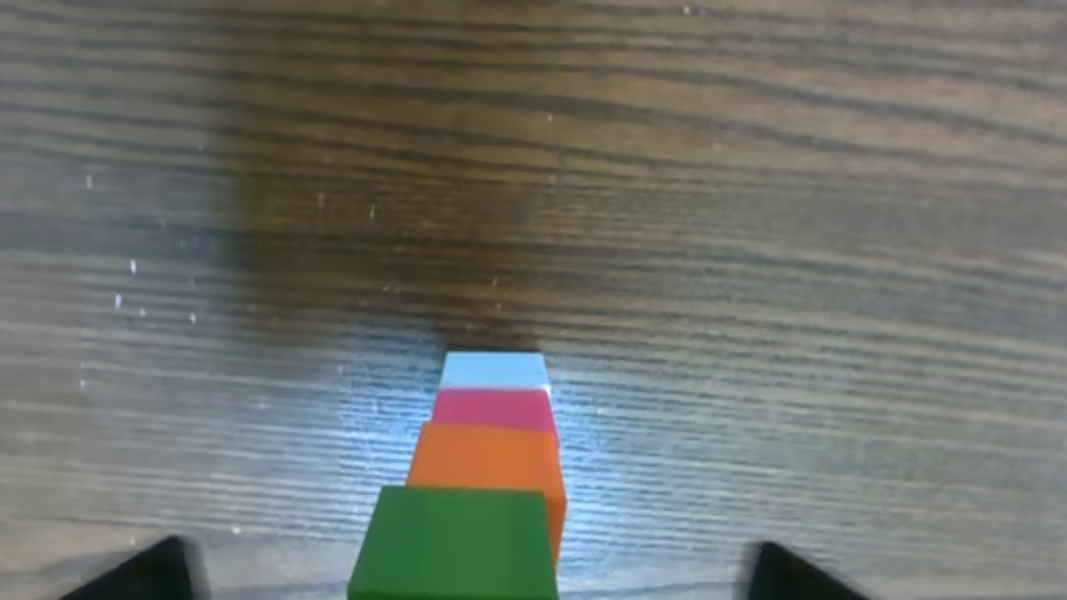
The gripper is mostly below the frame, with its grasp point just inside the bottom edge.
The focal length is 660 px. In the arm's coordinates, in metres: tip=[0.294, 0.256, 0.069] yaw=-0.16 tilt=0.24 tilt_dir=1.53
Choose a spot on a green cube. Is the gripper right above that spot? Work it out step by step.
Green cube: at (453, 592)
Spot straight below the gripper: (467, 573)
Offset right in the picture ≈ -0.001 m
Offset up in the picture ≈ 0.007 m (as if seen from straight overhead; perspective puts the point's pixel below the landing spot)
Picture right, in the arm's axes = (cos(yaw), sin(yaw)) = (cos(-0.16), sin(-0.16)) = (0.987, -0.159)
Picture up, in the arm's axes = (-sin(yaw), cos(yaw)) = (0.159, 0.987)
Move = offset right × picture right + offset up × picture up = -0.001 × (0.987, -0.159) + 0.007 × (0.159, 0.987) = (0.000, 0.007) m
Goal = tip + move = (0.294, 0.256) + (0.000, 0.007) = (0.294, 0.263) m
Length of the move = √(0.000² + 0.007²) = 0.007 m
Lined up (within 0.02 m)? 0.007 < 0.02, so yes
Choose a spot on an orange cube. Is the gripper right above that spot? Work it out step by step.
Orange cube: at (471, 455)
Spot straight below the gripper: (467, 573)
Offset right in the picture ≈ -0.001 m
Offset up in the picture ≈ 0.011 m
Picture right, in the arm's axes = (cos(yaw), sin(yaw)) = (cos(-0.16), sin(-0.16)) = (0.987, -0.159)
Picture up, in the arm's axes = (-sin(yaw), cos(yaw)) = (0.159, 0.987)
Move = offset right × picture right + offset up × picture up = -0.001 × (0.987, -0.159) + 0.011 × (0.159, 0.987) = (0.001, 0.011) m
Goal = tip + move = (0.294, 0.256) + (0.001, 0.011) = (0.295, 0.267) m
Length of the move = √(0.001² + 0.011²) = 0.011 m
Lined up (within 0.02 m)? 0.011 < 0.02, so yes
